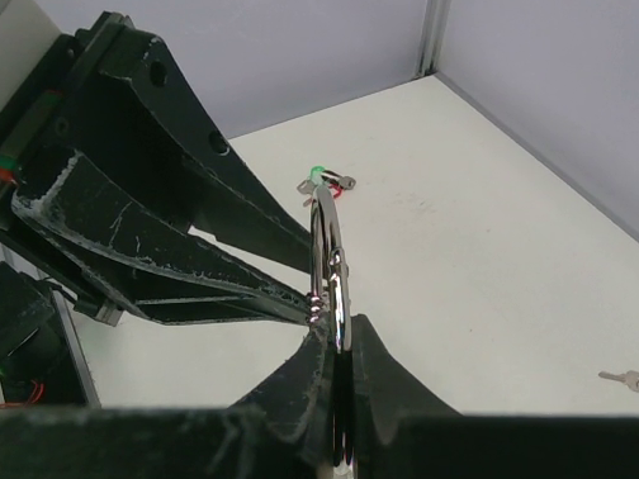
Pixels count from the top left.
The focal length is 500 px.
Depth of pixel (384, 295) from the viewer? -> Approximately 60.4 centimeters.
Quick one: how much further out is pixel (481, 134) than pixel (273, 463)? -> Approximately 77.9 centimeters.
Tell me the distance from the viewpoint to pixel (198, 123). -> Approximately 17.9 centimeters.
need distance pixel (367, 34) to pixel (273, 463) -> Approximately 91.0 centimeters.
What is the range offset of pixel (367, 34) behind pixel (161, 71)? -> Approximately 70.1 centimeters.
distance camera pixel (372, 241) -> Approximately 66.2 centimeters.
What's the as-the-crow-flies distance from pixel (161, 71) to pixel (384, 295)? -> Approximately 47.4 centimeters.
